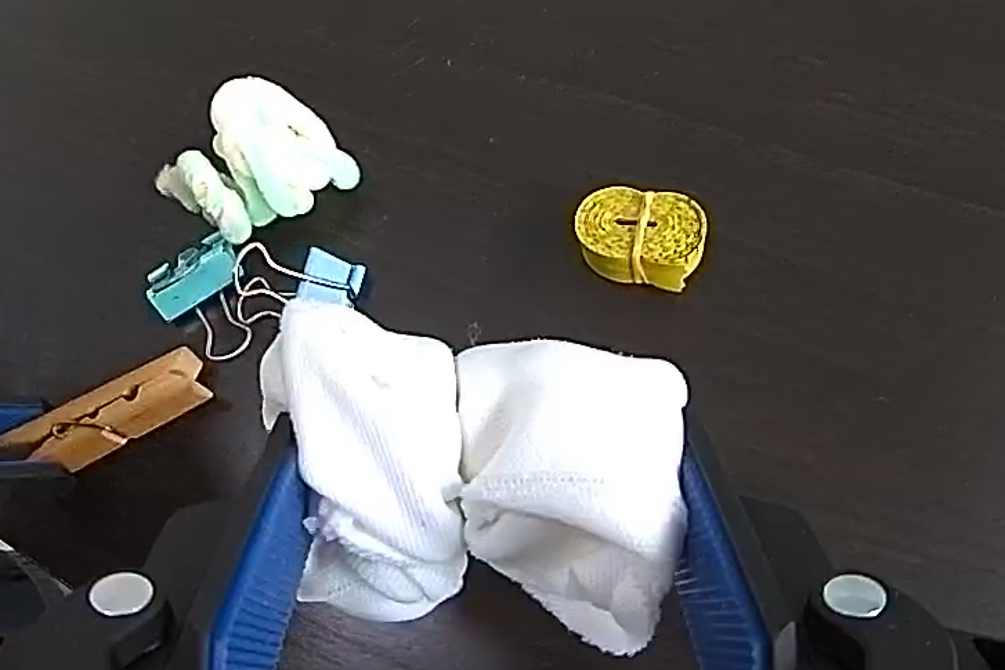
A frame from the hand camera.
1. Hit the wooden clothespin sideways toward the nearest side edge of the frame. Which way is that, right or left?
left
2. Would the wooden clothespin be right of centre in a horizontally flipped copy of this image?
yes
